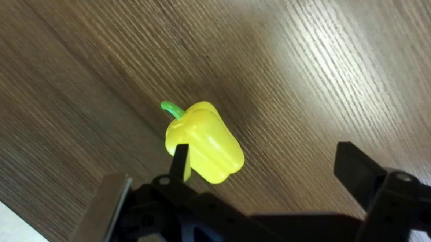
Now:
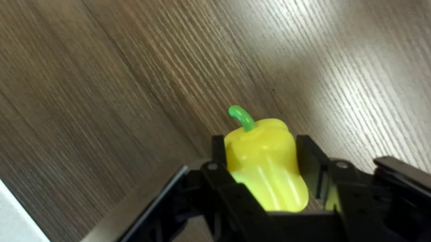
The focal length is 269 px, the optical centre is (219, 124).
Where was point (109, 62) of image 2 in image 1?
[44, 42]
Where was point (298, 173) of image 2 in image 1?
[228, 131]
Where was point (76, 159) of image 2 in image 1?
[30, 139]
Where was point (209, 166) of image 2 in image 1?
on the gripper
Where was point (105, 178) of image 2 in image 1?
[61, 154]
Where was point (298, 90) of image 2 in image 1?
[230, 55]
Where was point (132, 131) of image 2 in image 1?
[79, 107]
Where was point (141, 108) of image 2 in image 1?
[84, 85]
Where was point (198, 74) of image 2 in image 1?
[134, 47]
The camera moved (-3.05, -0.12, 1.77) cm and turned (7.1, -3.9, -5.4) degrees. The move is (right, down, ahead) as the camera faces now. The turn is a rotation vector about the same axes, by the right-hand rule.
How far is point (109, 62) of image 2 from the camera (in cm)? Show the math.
Match in image 1: (44, 42)
Lens distortion: small
Corrected for the turn = (44, 42) rotated by (-7.1, 3.9, 5.4) degrees = (80, 66)
Disparity in x = 80 − 109 = -29 px
Pixels from centre = 80 − 219 = -139 px
Depth = (focal length × move right − pixels from centre × move ahead) / disparity = (269 × (-3.05) − (-139) × 1.77) / (-29) = (-820.45 − (-246.03)) / (-29) = -574.42 / (-29) = 19.8 cm
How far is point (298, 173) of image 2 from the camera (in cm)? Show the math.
Match in image 1: (228, 131)
Lens distortion: small
Corrected for the turn = (228, 131) rotated by (-7.1, 3.9, 5.4) degrees = (244, 166)
Disparity in x = 244 − 298 = -54 px
Pixels from centre = 244 − 219 = 25 px
Depth = (focal length × move right − pixels from centre × move ahead) / disparity = (269 × (-3.05) − 25 × 1.77) / (-54) = (-820.45 − 44.25) / (-54) = -864.7 / (-54) = 16.0 cm
